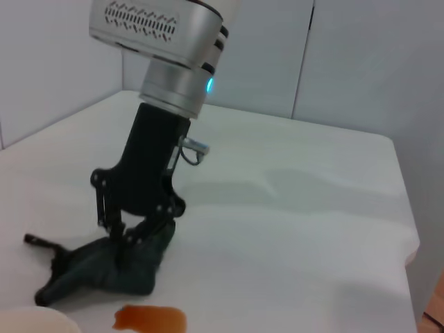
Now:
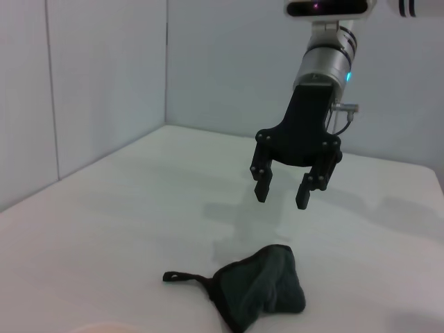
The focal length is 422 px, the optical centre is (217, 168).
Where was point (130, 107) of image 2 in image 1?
[82, 71]
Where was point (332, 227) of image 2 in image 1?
[287, 198]
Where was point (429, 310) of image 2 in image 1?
[375, 281]
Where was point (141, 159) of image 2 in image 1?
[94, 127]
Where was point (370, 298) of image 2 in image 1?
[317, 270]
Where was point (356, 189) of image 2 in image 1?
[313, 159]
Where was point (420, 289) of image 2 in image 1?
[367, 260]
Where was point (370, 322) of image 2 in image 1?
[315, 294]
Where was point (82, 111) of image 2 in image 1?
[26, 74]
